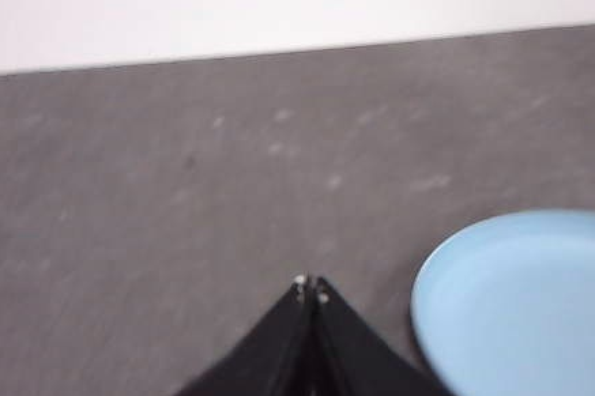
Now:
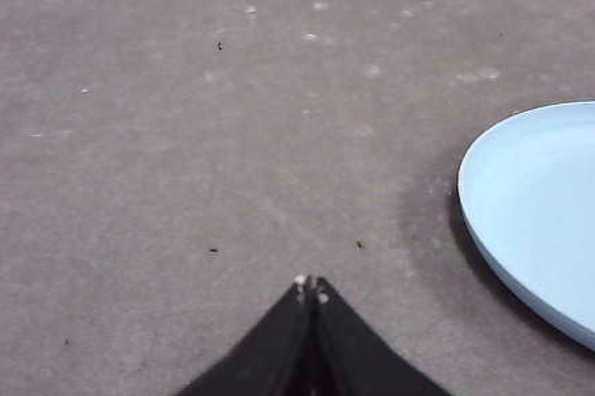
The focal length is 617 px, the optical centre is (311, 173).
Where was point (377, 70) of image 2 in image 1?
[338, 180]
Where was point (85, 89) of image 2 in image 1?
[63, 215]
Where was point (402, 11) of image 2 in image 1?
[358, 117]
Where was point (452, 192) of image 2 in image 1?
[410, 307]
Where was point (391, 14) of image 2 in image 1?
[349, 121]
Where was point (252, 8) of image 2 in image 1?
[220, 121]
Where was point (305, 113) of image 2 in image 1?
[272, 229]
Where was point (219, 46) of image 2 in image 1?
[190, 162]
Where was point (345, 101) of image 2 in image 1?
[308, 214]
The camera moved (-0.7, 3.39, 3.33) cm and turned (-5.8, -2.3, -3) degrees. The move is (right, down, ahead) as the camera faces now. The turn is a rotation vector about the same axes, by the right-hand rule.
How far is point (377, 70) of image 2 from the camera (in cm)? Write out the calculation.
Match in image 1: (338, 180)
Lens distortion: small
With the camera's turn undone = (338, 180) rotated by (5.8, 2.3, 3) degrees = (364, 119)
Disparity in y = 119 - 70 = 49 px
Pixels from centre = 119 - 173 = -54 px
Depth = (focal length · move down - pixels from centre · move ahead) / disparity = (617 · 3.39 - (-54) · 3.33) / 49 = (2091.63 - (-179.82)) / 49 = 2271.45 / 49 = 46.4 cm
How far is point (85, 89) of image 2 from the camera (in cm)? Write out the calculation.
Match in image 1: (63, 215)
Lens distortion: small
With the camera's turn undone = (63, 215) rotated by (5.8, 2.3, 3) degrees = (91, 140)
Disparity in y = 140 - 89 = 51 px
Pixels from centre = 140 - 173 = -33 px
Depth = (focal length · move down - pixels from centre · move ahead) / disparity = (617 · 3.39 - (-33) · 3.33) / 51 = (2091.63 - (-109.89)) / 51 = 2201.52 / 51 = 43.2 cm
